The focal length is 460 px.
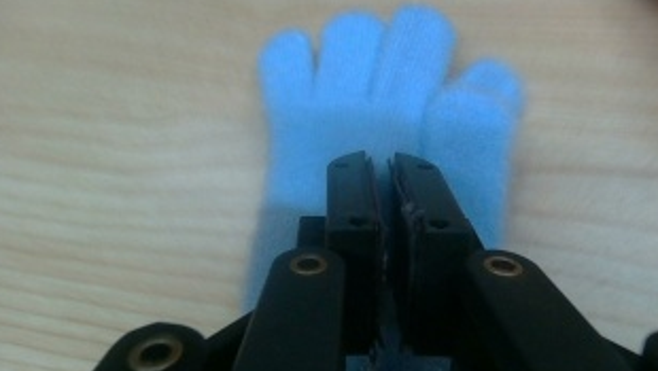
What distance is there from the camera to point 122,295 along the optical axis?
0.421 ft

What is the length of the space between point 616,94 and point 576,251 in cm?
5.2

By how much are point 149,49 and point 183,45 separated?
0.013 meters

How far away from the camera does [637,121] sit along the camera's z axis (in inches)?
5.05

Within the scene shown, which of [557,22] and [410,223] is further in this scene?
[557,22]

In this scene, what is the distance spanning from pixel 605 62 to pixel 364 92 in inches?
3.24

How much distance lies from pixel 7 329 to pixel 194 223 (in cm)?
5.8

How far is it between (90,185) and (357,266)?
0.357 feet

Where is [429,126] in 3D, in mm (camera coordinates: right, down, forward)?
(22, -13, 102)

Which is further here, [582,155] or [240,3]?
[240,3]

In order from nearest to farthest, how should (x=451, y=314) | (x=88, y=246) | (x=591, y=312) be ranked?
(x=451, y=314) → (x=591, y=312) → (x=88, y=246)

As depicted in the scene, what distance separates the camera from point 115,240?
136mm

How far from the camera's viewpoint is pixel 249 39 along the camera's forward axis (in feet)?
0.541

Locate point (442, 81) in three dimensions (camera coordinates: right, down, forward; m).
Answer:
(0.028, -0.025, 0.111)

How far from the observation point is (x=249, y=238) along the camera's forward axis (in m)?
0.128

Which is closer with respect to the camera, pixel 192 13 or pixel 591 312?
pixel 591 312

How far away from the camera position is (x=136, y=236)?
13.6 centimetres

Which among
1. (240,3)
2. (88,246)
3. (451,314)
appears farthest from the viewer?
(240,3)

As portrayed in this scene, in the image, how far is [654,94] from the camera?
0.131m

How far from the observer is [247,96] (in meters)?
0.153

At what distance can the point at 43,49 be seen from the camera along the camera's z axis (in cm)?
17.9

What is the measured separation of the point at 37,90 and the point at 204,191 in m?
0.085

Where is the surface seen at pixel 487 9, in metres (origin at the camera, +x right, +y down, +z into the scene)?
(0.054, -0.060, 0.154)
